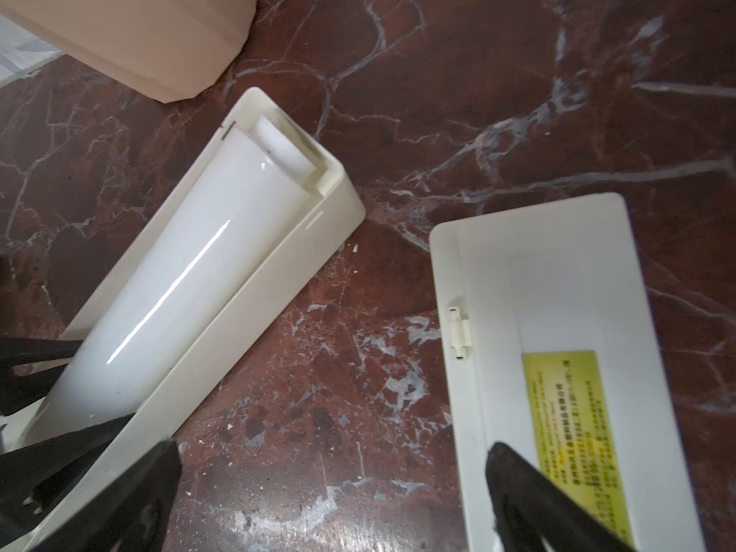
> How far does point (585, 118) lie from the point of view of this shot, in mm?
204 millimetres
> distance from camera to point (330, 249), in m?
0.21 metres
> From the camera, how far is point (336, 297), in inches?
9 inches
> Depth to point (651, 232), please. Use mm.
190 millimetres
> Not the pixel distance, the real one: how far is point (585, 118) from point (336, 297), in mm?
184 millimetres
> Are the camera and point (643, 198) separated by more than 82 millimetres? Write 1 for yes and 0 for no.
1
